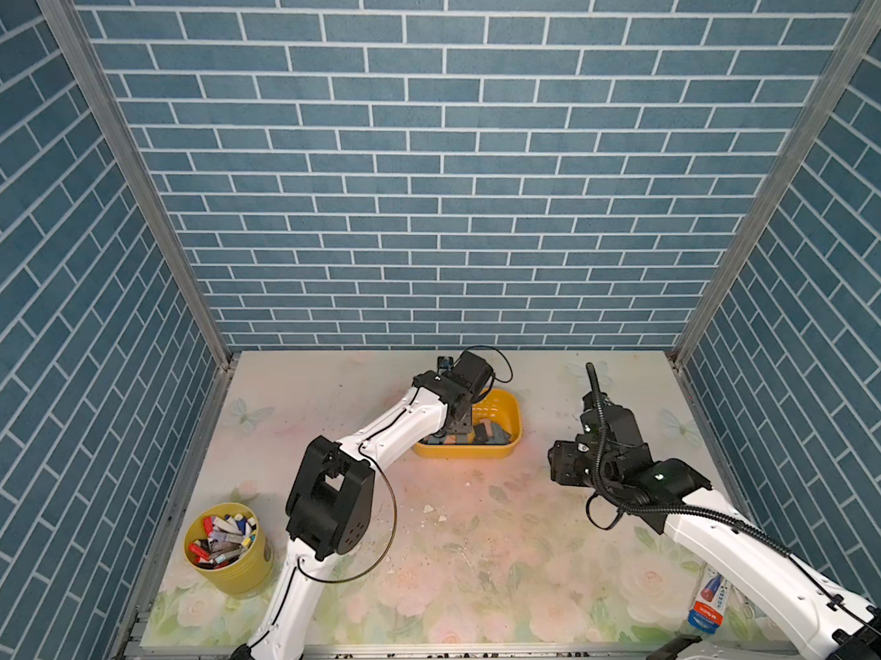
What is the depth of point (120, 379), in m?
0.86
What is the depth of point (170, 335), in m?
1.04
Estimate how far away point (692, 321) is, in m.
1.19
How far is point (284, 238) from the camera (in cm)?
101.3
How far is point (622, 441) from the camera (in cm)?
60.8
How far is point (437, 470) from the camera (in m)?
1.02
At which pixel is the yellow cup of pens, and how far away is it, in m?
(223, 542), 0.806 m
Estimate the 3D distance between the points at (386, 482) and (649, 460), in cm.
34.0
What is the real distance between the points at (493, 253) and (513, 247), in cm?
4.4
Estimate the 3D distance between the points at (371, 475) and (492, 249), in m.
0.66
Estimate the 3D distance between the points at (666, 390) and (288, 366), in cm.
94.1
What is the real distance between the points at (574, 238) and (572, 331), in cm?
27.0
